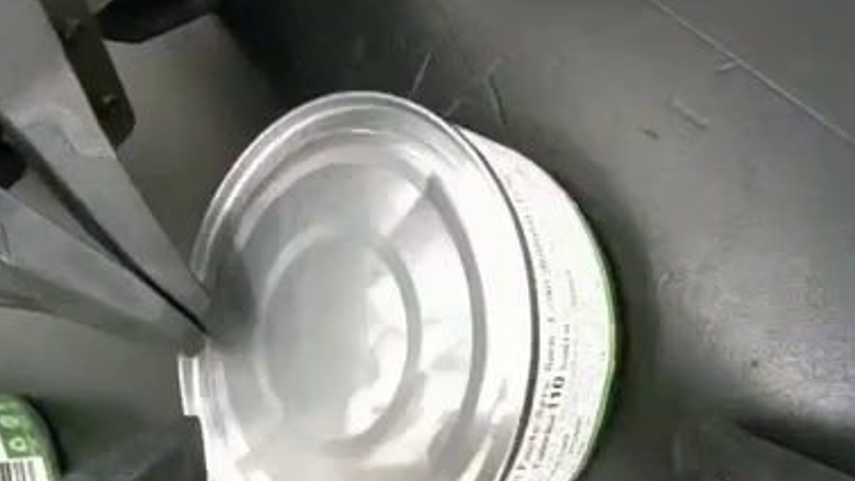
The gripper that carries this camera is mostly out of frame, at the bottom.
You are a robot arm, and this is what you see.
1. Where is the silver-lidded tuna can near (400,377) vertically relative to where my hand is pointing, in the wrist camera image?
up: 0.6 centimetres
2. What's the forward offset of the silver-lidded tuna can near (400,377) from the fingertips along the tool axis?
1.6 centimetres
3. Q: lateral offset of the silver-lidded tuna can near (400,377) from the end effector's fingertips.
left: 0.8 centimetres
